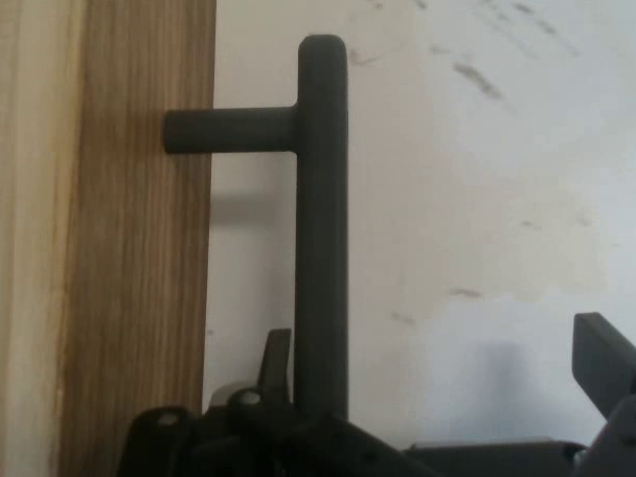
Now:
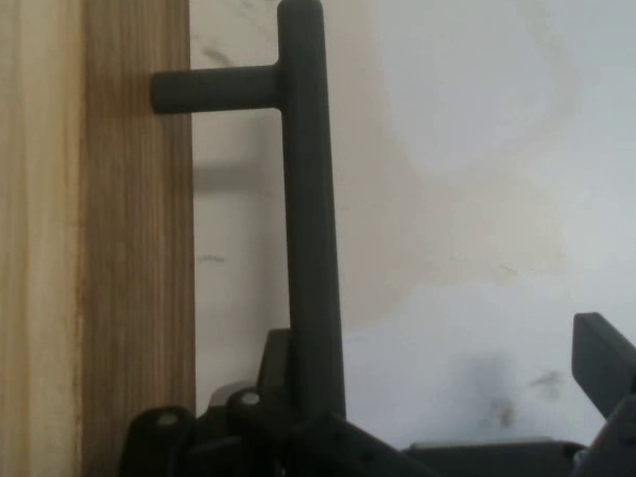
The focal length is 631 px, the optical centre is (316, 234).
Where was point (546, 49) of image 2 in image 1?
out of view
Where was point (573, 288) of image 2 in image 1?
out of view
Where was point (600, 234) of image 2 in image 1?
out of view
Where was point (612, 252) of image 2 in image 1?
out of view
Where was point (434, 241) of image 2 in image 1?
out of view
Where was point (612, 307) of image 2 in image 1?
out of view
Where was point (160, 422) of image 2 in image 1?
on the gripper
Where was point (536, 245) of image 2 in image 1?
out of view
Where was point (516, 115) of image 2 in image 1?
out of view
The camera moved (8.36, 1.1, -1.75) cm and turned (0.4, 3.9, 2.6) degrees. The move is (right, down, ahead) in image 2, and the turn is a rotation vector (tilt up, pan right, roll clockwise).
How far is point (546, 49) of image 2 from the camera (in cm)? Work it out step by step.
Same point in image 1: out of view, so can't triangulate
Estimated depth: about 26.8 cm
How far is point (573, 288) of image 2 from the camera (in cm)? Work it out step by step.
Same point in image 1: out of view, so can't triangulate
Estimated depth: about 24.8 cm
